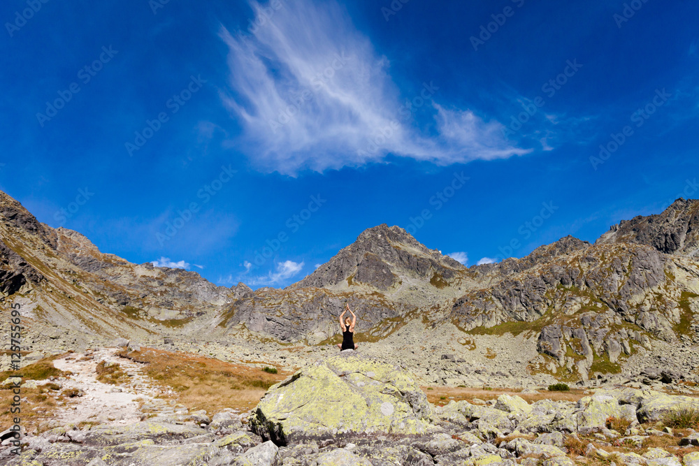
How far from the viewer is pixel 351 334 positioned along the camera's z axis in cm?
2291

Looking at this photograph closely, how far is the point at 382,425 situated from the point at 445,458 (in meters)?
3.37

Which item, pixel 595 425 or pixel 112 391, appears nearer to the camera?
pixel 595 425

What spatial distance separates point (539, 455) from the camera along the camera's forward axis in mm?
12086

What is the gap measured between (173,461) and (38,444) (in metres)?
7.60

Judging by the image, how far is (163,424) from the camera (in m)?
17.7

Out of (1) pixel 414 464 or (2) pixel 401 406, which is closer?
(1) pixel 414 464

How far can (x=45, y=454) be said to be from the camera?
40.2 feet

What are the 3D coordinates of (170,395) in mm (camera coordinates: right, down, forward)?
(-19420, 17710, 32781)

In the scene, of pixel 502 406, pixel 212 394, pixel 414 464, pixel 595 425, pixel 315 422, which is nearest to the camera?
pixel 414 464

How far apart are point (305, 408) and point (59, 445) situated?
35.1 feet

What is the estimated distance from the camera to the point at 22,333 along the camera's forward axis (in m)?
78.8

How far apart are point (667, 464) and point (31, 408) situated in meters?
37.1

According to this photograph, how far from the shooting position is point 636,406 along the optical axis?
19156 millimetres

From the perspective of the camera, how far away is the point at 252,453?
11.6 metres

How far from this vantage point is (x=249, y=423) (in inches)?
674

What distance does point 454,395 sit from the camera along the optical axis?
48.6 meters

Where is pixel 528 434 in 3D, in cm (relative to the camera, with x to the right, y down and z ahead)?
(1012, 1140, 1708)

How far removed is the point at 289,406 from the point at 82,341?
87.7m

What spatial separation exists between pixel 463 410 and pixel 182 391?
3102cm

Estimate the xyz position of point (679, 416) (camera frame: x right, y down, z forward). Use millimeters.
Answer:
(18059, 10014, 16484)

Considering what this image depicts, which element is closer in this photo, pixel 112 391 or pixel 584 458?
pixel 584 458

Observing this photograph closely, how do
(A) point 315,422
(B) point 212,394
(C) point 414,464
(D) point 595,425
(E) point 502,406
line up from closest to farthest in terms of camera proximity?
(C) point 414,464 → (A) point 315,422 → (D) point 595,425 → (E) point 502,406 → (B) point 212,394
